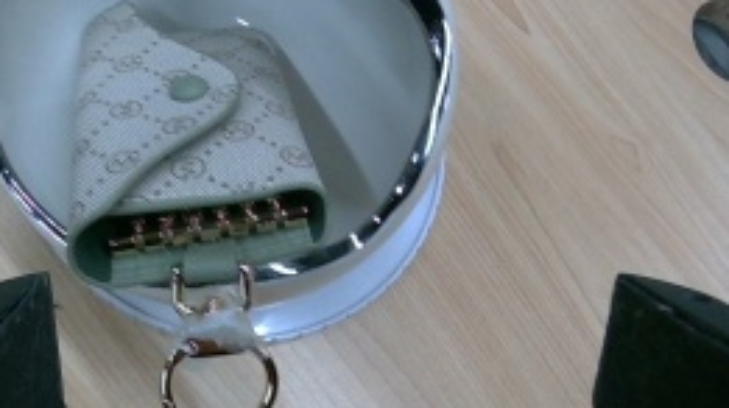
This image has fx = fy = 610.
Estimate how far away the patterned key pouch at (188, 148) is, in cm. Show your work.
Physical size ≈ 5.9 cm
Edge pixels: (77, 142), (311, 156)
Size in the image = √((311 - 77)² + (156 - 142)²) = 234 px
Distance from the camera = focal length × physical size / size in the image = 610 × 5.9 / 234 = 15.4 cm
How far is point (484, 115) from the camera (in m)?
0.27
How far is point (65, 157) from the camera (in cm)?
17.3
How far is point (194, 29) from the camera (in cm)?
20.7
